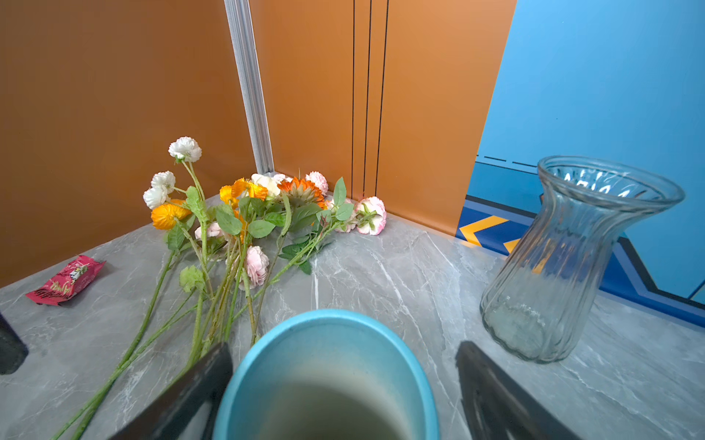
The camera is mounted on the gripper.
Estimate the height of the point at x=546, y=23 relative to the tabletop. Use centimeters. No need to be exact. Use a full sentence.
Relative to the tabletop, the height of the point at x=546, y=23 is 33cm.
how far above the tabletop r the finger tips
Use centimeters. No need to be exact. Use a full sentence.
The fingertips are 22cm off the tabletop.
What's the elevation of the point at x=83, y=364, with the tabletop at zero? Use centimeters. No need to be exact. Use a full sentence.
Measured up from the tabletop, the point at x=83, y=364 is at 0cm.
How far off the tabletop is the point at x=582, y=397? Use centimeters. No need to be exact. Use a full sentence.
Relative to the tabletop, the height of the point at x=582, y=397 is 0cm.
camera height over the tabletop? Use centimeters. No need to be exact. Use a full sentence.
The camera is 31cm above the tabletop.
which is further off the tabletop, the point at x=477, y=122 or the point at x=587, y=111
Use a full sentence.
Of the point at x=477, y=122 and the point at x=587, y=111, the point at x=587, y=111 is higher.
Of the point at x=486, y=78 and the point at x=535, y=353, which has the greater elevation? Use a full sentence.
Of the point at x=486, y=78 and the point at x=535, y=353, the point at x=486, y=78 is higher.
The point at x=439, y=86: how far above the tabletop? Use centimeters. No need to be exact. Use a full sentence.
The point at x=439, y=86 is 25cm above the tabletop.
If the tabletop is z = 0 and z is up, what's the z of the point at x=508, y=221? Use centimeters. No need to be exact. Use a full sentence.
The point at x=508, y=221 is 5cm above the tabletop.
